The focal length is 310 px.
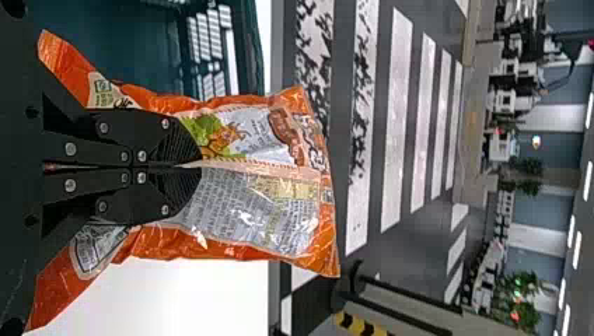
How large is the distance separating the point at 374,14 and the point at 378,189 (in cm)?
161.1

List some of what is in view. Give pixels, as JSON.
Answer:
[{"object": "crate", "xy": [140, 42]}, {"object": "snack bag", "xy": [265, 202]}]

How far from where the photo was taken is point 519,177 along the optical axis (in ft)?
41.409

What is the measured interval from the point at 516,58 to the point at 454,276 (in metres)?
5.440

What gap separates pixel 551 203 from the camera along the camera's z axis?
12015 mm

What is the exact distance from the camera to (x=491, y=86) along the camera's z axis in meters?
7.778

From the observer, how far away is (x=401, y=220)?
144.36 inches

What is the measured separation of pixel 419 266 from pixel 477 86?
13.372 ft

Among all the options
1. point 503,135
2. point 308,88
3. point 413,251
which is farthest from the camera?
point 503,135

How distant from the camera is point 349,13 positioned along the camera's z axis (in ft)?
7.474

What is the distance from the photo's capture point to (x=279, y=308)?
1.977 meters

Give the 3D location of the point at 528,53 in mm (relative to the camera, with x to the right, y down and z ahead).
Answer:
(6083, -2967, 7900)

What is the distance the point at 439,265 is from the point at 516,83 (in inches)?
207.72

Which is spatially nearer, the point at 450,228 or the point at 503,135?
the point at 450,228

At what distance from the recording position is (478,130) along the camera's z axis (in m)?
6.704

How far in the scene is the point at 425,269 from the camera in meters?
4.837

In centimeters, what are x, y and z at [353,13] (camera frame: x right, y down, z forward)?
(43.5, -118.2, 232.6)

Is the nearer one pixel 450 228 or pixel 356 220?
pixel 356 220
